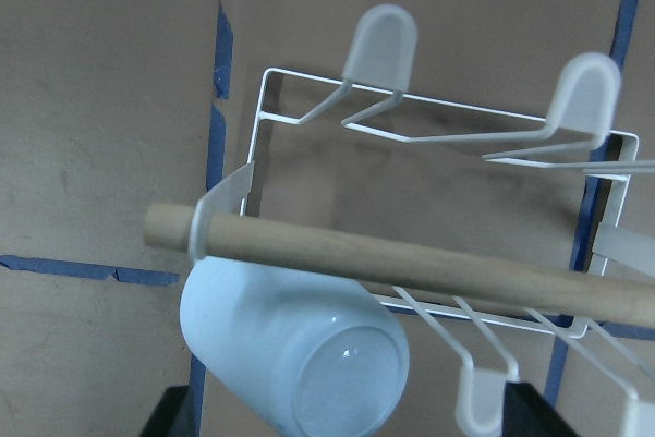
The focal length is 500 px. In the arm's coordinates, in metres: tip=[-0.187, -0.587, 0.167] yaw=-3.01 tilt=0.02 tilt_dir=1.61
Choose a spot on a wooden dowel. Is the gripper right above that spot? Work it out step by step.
Wooden dowel: pixel (407, 265)
Spot straight below the gripper: (344, 386)
Gap right in the picture ≈ 0.018 m
Gap up in the picture ≈ 0.045 m
Picture right, in the arm's axes = (cos(yaw), sin(yaw)) = (cos(-3.01), sin(-3.01)) = (-0.991, -0.131)
Picture up, in the arm's axes = (-sin(yaw), cos(yaw)) = (0.131, -0.991)
Move = gap right · picture right + gap up · picture up = 0.018 · (-0.991, -0.131) + 0.045 · (0.131, -0.991) = (-0.012, -0.047) m
Goal = tip + move = (-0.187, -0.587) + (-0.012, -0.047) = (-0.199, -0.634) m
Distance to move = √((-0.012)² + (-0.047)²) = 0.049 m
Lined up (within 0.02 m)? 0.049 ≥ 0.02, so no
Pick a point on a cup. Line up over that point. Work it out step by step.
Cup: pixel (302, 344)
Spot straight below the gripper: (344, 386)
Gap right in the picture ≈ -0.013 m
Gap up in the picture ≈ 0.016 m
Picture right, in the arm's axes = (cos(yaw), sin(yaw)) = (cos(-3.01), sin(-3.01)) = (-0.991, -0.131)
Picture up, in the arm's axes = (-sin(yaw), cos(yaw)) = (0.131, -0.991)
Move = gap right · picture right + gap up · picture up = -0.013 · (-0.991, -0.131) + 0.016 · (0.131, -0.991) = (0.015, -0.014) m
Goal = tip + move = (-0.187, -0.587) + (0.015, -0.014) = (-0.172, -0.601) m
Distance to move = √(0.015² + (-0.014)²) = 0.021 m
Lined up before the move (within 0.02 m)? 0.021 ≥ 0.02, so no
